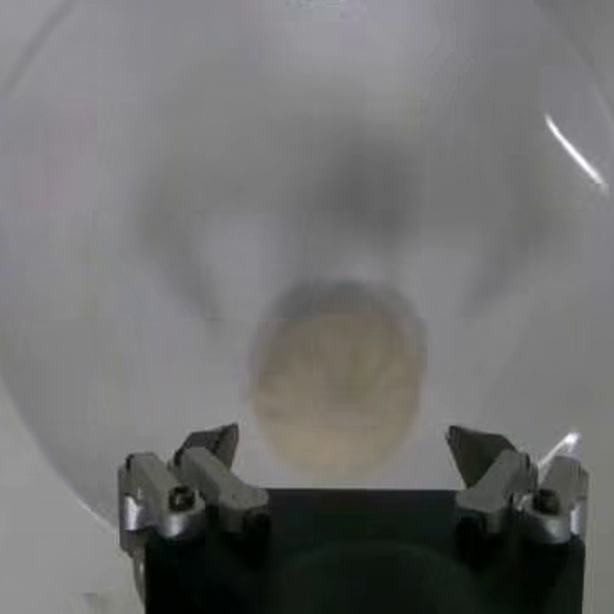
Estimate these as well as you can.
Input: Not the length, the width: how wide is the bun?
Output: approximately 8.8 cm
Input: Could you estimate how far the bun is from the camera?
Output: approximately 28.3 cm
